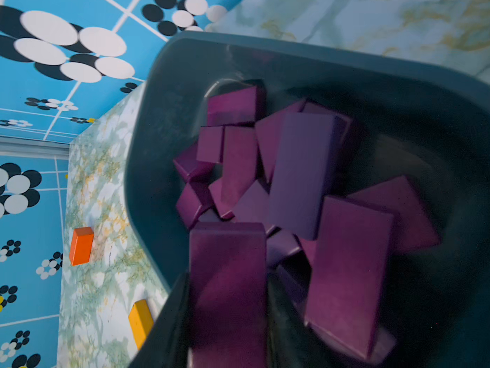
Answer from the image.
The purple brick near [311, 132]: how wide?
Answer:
0.029 m
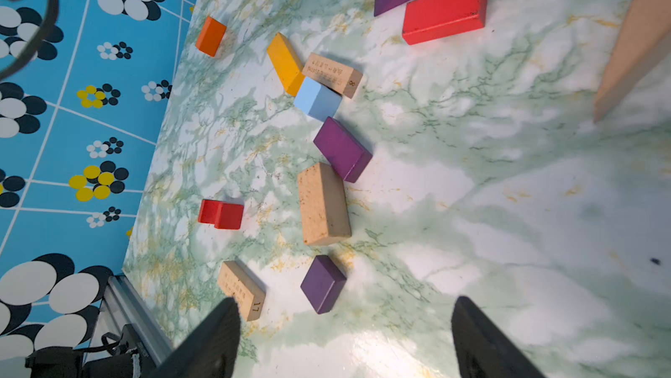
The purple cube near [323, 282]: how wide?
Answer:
0.030 m
